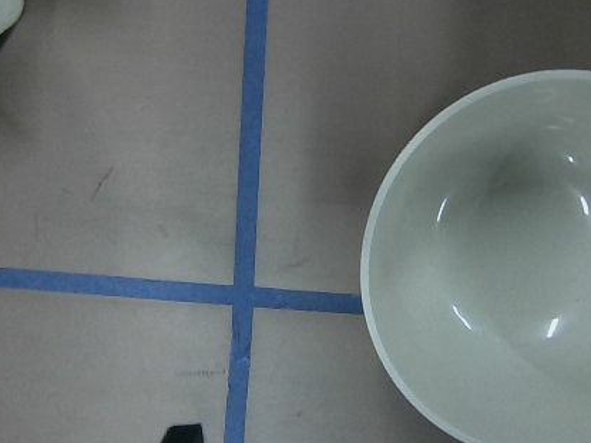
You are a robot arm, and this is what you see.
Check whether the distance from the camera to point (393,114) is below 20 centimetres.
no
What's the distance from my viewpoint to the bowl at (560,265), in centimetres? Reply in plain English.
The distance between the lens and the bowl at (560,265) is 27.3 centimetres.
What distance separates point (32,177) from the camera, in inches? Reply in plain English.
From the viewpoint of this photo, point (32,177) is 11.1 inches away.
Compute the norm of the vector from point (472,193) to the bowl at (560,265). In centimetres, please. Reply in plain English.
Straight-line distance, point (472,193) to the bowl at (560,265): 5.0 centimetres.
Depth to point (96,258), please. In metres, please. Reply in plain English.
The camera sees point (96,258) at a depth of 0.288 metres.
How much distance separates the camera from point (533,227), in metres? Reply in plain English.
Seen from the camera, point (533,227) lies at a depth of 0.271 metres.
